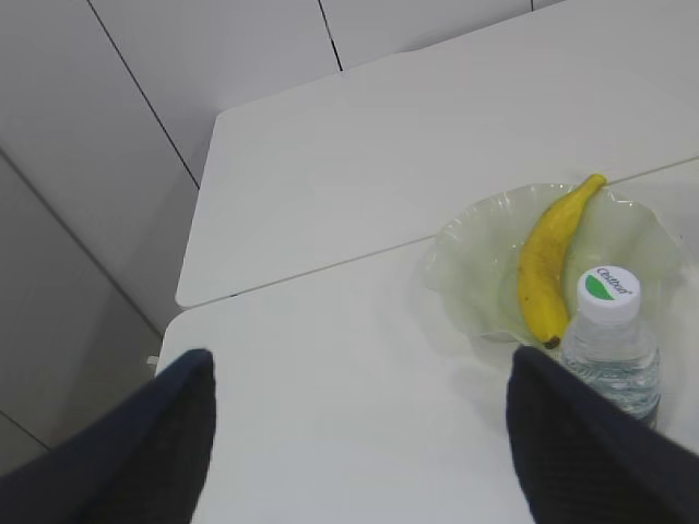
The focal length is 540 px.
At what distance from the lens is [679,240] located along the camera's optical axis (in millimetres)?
538

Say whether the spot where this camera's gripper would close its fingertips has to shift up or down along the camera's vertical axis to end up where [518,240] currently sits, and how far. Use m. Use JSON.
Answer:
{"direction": "up", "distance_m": 0.037}

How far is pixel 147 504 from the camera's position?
0.285ft

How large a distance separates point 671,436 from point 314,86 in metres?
0.91

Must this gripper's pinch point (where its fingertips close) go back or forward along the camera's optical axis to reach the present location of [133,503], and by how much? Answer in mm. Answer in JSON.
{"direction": "back", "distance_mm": 39}

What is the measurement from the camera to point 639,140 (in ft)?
2.21

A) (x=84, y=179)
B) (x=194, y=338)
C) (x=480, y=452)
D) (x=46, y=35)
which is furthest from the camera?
(x=84, y=179)

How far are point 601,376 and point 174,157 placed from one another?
42.59 inches

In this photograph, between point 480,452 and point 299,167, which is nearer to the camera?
point 480,452

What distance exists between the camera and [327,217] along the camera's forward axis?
0.75 metres

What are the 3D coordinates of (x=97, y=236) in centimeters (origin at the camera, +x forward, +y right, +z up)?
(133.5, -62.4, 2.2)

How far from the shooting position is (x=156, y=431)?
9.0cm

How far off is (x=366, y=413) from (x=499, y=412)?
0.12m

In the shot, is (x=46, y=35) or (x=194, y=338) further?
(x=46, y=35)

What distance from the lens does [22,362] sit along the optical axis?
43.11 inches

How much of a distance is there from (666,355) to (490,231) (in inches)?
8.02

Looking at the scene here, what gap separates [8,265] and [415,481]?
1.03 metres

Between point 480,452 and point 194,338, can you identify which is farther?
point 194,338

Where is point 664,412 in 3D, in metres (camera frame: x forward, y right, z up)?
(0.416, 0.241, -0.128)

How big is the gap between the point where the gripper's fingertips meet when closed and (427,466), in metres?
0.36

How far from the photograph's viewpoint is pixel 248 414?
0.53 m

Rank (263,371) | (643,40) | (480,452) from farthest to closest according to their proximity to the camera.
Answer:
(643,40), (263,371), (480,452)

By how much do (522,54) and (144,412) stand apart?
3.230 ft

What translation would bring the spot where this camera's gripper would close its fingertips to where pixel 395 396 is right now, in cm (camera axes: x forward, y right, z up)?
(37.7, 4.0, -10.8)

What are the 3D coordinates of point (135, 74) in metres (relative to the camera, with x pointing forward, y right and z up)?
(1.091, -0.432, 0.344)

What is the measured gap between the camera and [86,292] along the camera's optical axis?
4.348 feet

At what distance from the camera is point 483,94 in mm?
879
